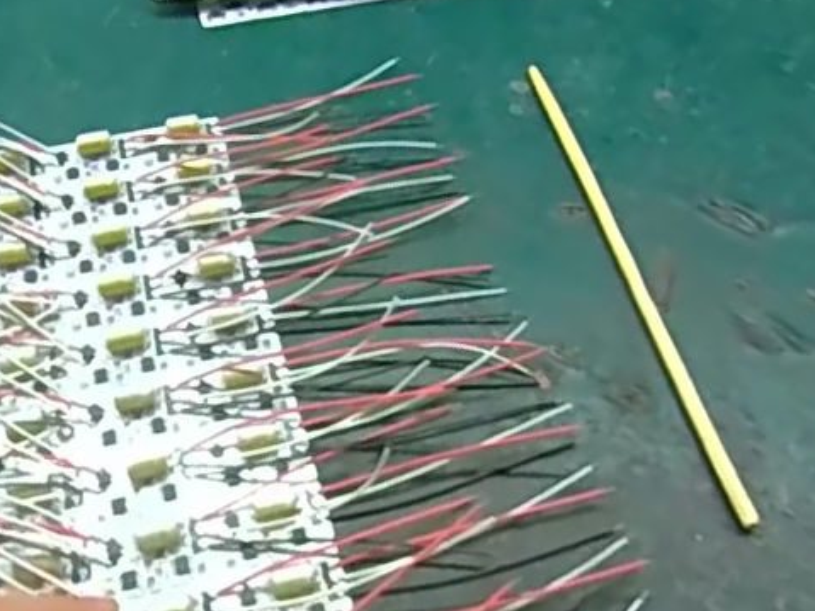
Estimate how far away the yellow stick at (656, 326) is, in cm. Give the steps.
Endpoints: (527, 66), (752, 531)
True size: about 18.3 cm
Size in pixels = sqrt((752 - 527)^2 + (531 - 66)^2) = 517 px
Focal length: about 990 px
Distance from the camera = focal length * true size / size in pixels = 990 * 18.3 / 517 = 35.0 cm
